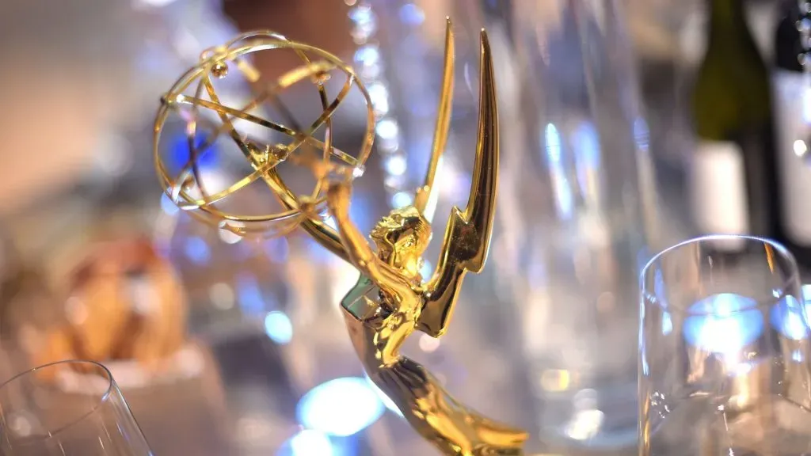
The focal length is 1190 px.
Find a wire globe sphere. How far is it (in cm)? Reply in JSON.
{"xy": [253, 144], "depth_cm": 63.3}
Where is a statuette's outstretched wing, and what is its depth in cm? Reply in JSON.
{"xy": [473, 218], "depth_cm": 60.1}
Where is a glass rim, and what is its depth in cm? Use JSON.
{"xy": [717, 237], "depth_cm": 65.6}
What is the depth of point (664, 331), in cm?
62.4
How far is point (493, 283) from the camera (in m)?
0.976
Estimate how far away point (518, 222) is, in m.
0.901
